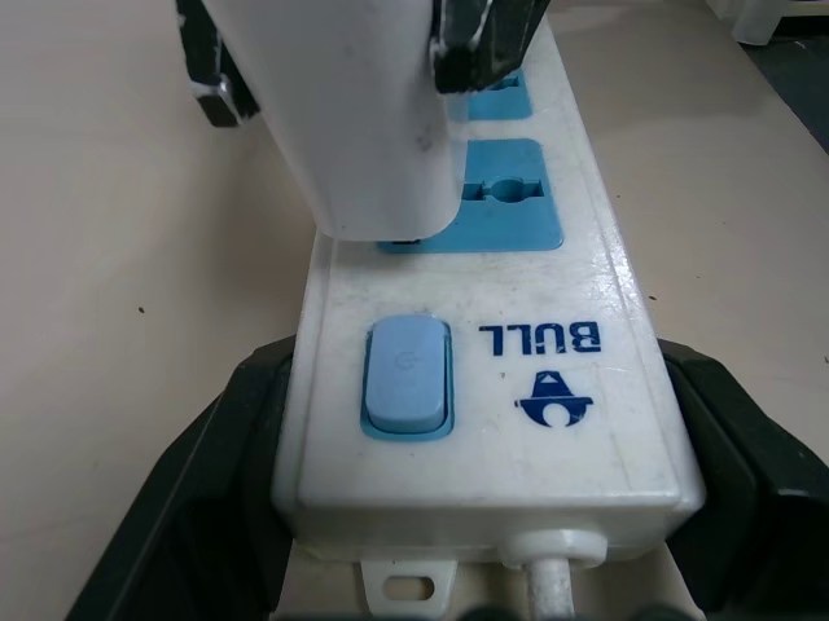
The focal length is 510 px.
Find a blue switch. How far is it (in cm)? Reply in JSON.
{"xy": [408, 377], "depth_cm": 7.2}
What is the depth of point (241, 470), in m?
0.06
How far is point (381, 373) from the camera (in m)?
0.07
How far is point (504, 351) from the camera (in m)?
0.08
